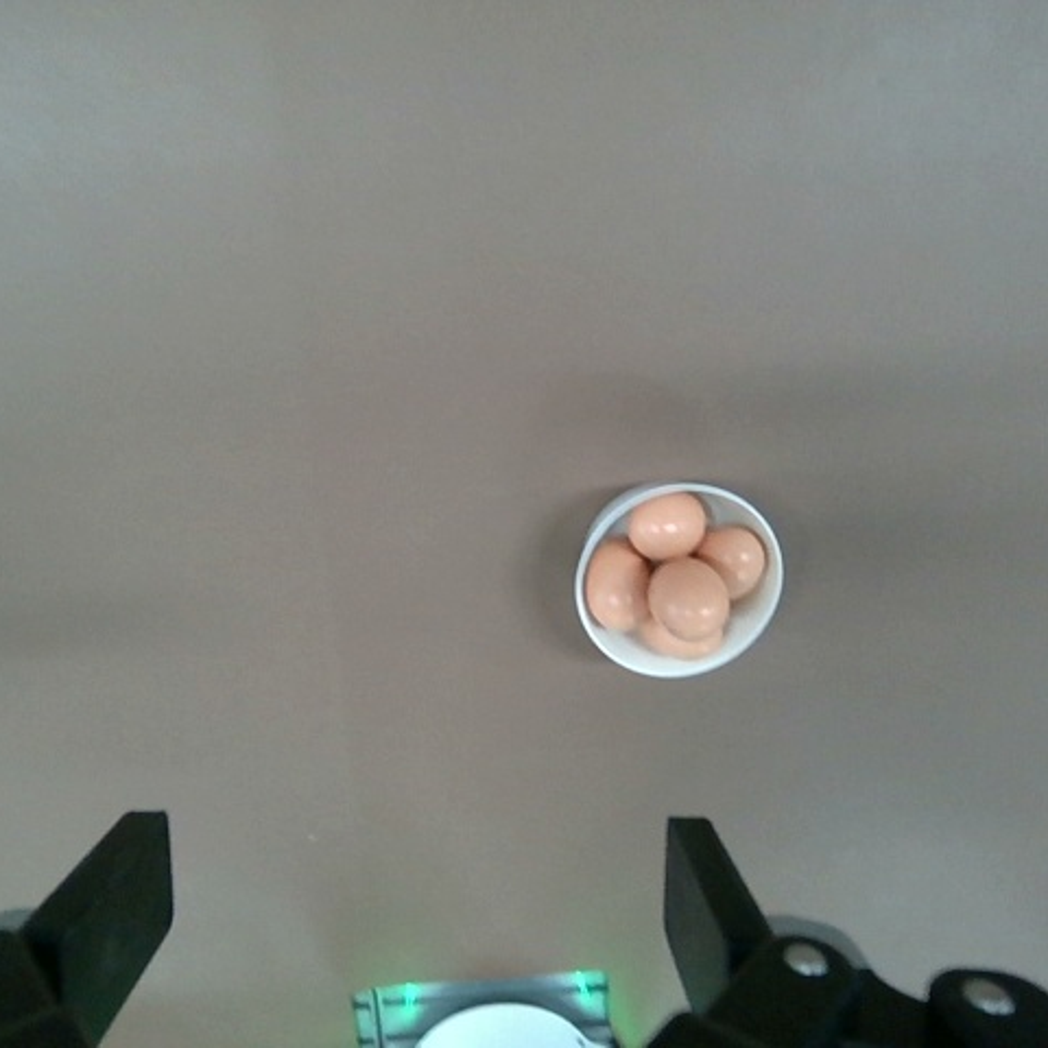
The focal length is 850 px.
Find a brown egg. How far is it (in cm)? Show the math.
Position in the image: (667, 525)
Edge pixels: (628, 535), (705, 518)
Size in the image = √((705 - 628)² + (535 - 518)²) = 79 px
Actual size ≈ 4.3 cm
Distance from the camera = focal length · actual size / size in the image = 850 · 4.3 / 79 = 46.3 cm
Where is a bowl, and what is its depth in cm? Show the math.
Position in the image: (749, 616)
Edge pixels: (575, 580), (782, 580)
Size in the image = 782 - 575 = 207 px
Actual size ≈ 11.8 cm
Distance from the camera = focal length · actual size / size in the image = 850 · 11.8 / 207 = 48.5 cm
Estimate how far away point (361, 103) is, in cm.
42.8
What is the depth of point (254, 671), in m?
0.535
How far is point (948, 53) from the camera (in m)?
0.431
